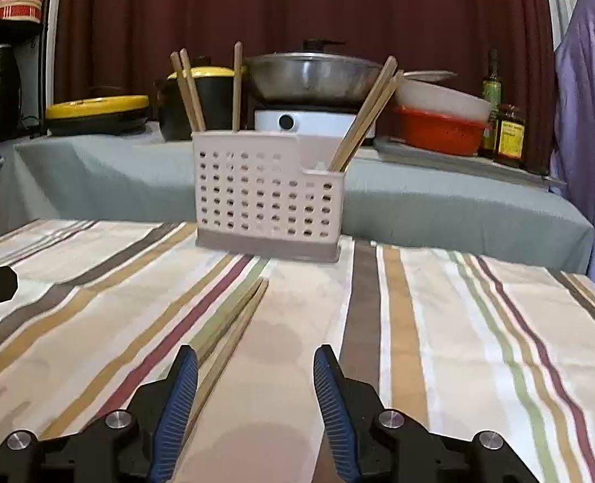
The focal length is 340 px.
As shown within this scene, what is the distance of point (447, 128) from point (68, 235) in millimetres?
690

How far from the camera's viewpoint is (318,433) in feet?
0.56

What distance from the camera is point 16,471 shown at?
0.04 m

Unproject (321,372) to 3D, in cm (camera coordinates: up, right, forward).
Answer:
(-4.4, 0.9, 11.0)

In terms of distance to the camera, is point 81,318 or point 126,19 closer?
point 81,318

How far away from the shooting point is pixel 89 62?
1.01m

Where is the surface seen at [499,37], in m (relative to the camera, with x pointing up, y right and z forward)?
(0.626, 0.632, 0.771)

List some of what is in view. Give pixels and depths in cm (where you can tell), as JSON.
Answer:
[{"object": "wok", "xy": [306, 75], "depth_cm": 55.5}, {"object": "black pot", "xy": [207, 98]}, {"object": "chopsticks", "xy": [234, 334], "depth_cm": 25.6}, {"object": "holder", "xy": [267, 200], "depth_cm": 39.3}, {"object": "red bowl", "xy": [440, 131], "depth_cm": 59.6}]

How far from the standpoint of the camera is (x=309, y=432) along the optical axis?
170mm

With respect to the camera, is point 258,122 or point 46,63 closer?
point 258,122

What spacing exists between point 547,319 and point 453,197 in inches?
10.23

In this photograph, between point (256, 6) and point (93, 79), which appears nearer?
point (256, 6)

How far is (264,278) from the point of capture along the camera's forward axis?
353 millimetres

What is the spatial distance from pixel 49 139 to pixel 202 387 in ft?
2.67

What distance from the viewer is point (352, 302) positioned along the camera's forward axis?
0.32 meters

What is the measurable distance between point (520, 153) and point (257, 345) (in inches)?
26.33

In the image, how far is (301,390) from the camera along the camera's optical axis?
20.3cm

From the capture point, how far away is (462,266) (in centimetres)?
41.8
